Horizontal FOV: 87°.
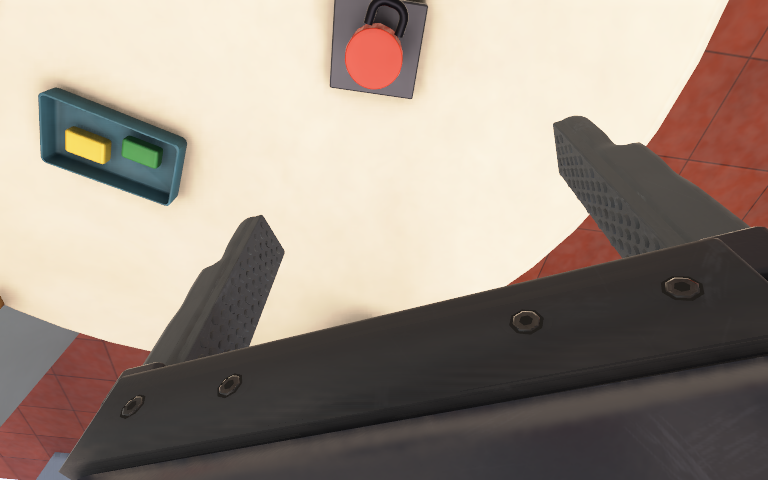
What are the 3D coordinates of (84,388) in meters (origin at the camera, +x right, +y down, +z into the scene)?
(-1.517, 0.752, 2.068)

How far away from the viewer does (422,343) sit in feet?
0.207

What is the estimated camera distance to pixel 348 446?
0.174 ft

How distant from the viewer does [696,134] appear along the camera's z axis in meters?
1.241

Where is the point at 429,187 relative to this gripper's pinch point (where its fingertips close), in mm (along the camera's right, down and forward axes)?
(50, -49, 365)

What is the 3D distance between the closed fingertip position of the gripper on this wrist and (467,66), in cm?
33.8

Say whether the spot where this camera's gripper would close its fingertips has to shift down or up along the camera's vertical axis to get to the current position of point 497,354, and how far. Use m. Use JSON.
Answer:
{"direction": "down", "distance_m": 0.033}

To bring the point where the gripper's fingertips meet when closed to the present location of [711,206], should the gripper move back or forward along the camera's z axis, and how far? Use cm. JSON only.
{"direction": "back", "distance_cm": 7.3}

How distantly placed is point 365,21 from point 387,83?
0.055 m

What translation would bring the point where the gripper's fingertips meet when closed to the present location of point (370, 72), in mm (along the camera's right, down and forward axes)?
(-20, -136, 220)

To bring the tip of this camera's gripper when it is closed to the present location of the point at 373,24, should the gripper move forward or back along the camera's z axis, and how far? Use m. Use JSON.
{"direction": "forward", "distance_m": 0.219}

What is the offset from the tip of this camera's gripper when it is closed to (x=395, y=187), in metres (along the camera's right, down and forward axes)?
(0.007, -0.050, 0.367)

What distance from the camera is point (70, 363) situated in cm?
195.5

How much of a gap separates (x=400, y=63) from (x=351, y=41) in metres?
0.047

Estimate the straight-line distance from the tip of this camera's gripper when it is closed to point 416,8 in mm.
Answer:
313

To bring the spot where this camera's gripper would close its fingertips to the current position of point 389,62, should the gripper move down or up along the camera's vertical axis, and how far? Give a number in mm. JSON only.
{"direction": "up", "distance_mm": 143}

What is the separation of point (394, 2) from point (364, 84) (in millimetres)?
72

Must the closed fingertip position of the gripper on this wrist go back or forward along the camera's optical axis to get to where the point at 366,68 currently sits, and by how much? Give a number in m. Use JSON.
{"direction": "forward", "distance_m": 0.218}

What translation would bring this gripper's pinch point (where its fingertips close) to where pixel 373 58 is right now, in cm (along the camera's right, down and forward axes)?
(-1.7, -14.6, 21.3)

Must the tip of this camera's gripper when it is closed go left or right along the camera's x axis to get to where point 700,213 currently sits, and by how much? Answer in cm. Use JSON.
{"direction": "right", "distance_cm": 5.6}
